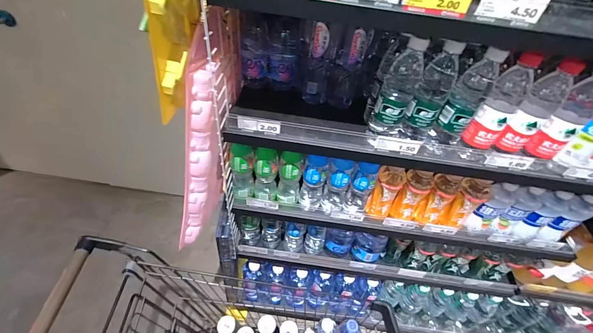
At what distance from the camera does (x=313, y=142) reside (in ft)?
2.035

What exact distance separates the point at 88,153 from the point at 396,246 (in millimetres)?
1753

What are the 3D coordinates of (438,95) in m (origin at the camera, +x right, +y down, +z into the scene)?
(0.275, -0.137, 0.534)

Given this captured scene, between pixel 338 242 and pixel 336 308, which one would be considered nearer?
pixel 338 242

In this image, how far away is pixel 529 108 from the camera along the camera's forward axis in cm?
51.7

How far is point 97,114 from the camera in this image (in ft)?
5.150

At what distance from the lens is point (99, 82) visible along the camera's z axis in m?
1.466

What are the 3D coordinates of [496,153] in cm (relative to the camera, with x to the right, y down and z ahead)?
(41.5, -2.6, 57.4)

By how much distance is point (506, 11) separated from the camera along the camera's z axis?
39.8 centimetres

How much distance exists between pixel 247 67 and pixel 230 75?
0.079 meters

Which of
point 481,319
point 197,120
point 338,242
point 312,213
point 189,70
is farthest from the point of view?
point 481,319

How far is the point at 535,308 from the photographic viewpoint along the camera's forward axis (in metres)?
1.003

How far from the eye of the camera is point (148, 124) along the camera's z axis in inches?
65.77

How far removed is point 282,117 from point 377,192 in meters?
0.318

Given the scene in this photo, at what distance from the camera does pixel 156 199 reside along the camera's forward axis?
4.911 feet

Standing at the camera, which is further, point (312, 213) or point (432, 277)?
point (432, 277)

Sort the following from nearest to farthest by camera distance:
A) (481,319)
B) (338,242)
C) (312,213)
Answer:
(312,213)
(338,242)
(481,319)

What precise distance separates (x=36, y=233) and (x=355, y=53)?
1.637 metres

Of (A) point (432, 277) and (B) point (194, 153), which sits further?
(A) point (432, 277)

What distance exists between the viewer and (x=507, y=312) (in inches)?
40.89

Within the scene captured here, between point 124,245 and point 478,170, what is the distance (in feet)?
2.578

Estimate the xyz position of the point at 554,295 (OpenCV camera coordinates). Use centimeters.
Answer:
(84.8, 42.4, 91.0)

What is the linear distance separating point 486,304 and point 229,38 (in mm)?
1215
